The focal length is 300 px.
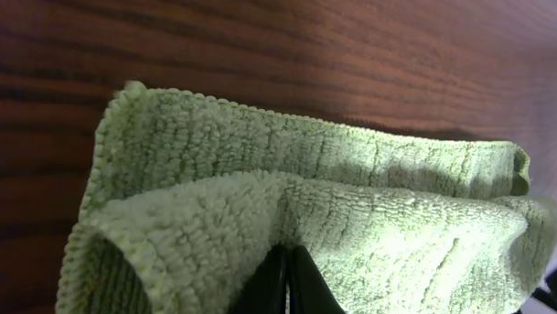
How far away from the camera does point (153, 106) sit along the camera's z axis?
6.7cm

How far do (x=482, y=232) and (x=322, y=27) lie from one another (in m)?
0.132

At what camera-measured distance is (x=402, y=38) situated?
121mm

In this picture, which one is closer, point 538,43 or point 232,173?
point 232,173

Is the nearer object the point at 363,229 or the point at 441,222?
the point at 363,229

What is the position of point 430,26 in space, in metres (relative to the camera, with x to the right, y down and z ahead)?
(0.069, -0.059, 0.132)

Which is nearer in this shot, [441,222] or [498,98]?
[441,222]

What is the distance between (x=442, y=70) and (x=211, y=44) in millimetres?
121

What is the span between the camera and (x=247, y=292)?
0.064 m

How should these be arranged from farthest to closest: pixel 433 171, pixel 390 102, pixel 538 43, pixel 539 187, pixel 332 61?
1. pixel 539 187
2. pixel 538 43
3. pixel 433 171
4. pixel 390 102
5. pixel 332 61

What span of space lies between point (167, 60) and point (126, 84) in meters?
0.011

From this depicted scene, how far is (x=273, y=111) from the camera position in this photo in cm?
8.9

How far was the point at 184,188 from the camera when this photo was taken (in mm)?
72

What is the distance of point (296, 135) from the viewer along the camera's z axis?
0.304 ft

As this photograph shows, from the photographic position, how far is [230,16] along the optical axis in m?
0.077

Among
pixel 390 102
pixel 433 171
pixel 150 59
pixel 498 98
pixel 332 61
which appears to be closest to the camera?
pixel 150 59

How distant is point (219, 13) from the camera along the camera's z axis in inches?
2.95

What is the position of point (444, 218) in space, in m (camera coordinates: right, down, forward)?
(0.073, 0.027, 0.129)

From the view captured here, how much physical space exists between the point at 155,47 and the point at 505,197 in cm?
22.3

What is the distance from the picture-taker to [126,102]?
65 millimetres

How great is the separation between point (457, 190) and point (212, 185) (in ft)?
0.485

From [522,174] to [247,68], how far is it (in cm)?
24.3

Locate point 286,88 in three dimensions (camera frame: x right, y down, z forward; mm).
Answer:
(3, -21, 91)
